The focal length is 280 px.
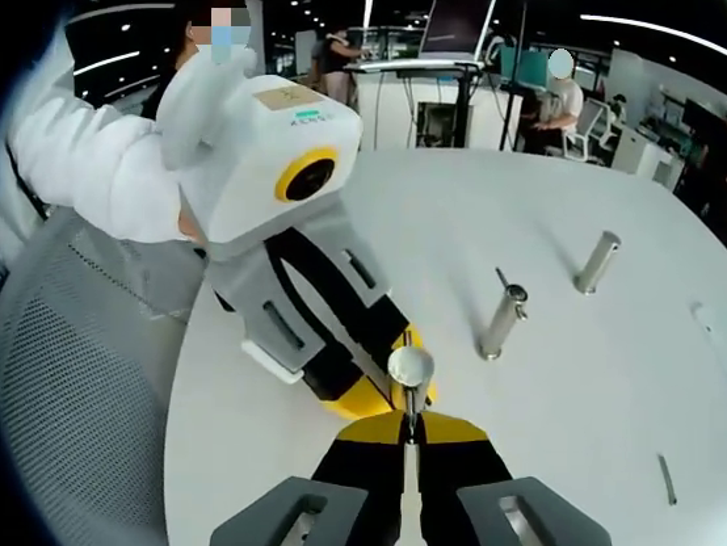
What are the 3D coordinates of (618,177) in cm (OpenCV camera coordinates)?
(62.7, -25.9, 44.7)

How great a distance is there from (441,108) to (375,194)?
7.945 feet

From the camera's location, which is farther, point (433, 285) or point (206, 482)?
point (433, 285)

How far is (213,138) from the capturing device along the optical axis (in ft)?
0.259

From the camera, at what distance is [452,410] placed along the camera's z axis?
15.0 centimetres

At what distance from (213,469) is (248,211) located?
160 millimetres

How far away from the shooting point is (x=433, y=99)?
5.309 feet

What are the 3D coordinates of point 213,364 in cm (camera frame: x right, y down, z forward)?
(-11.9, 6.8, 18.6)

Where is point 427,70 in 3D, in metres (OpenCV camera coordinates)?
(0.115, -0.423, 0.454)

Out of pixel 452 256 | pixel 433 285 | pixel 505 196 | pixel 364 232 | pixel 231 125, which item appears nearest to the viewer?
pixel 231 125

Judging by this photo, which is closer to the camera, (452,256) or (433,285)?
(433,285)

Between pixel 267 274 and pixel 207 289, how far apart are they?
0.166 m

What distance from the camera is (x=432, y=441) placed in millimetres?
78

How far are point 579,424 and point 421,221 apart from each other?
24.8 cm

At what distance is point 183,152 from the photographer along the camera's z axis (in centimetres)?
7.7

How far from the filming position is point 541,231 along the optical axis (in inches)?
10.88

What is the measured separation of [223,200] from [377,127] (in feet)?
6.629

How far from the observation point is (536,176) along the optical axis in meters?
0.394

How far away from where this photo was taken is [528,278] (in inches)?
8.83

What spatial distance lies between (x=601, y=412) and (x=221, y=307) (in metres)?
0.321

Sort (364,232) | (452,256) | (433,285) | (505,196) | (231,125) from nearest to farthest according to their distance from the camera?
(231,125) → (433,285) → (452,256) → (364,232) → (505,196)

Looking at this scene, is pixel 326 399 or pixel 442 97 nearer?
pixel 326 399

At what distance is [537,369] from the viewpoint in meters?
0.160
